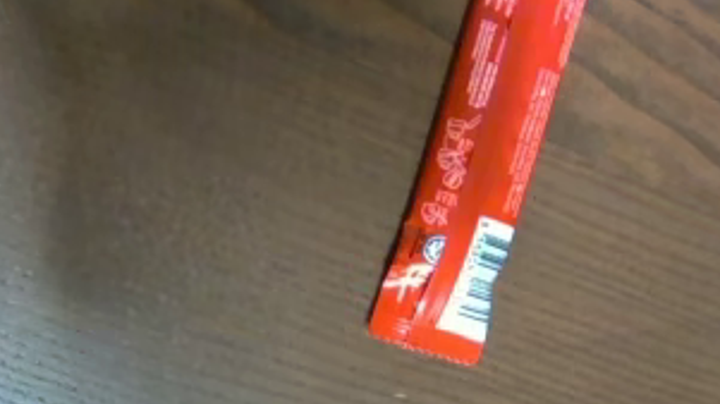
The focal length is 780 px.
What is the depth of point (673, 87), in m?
0.23
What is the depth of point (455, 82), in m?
0.21
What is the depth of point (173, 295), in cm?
20.4
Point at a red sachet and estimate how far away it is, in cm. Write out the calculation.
Location: (498, 123)
Opposite edges: (442, 87), (550, 120)
Apparent size = √((550 - 442)² + (120 - 87)²) = 113 px
Real size ≈ 3.1 cm
Distance = focal length · real size / apparent size = 780 · 3.1 / 113 = 21.4 cm
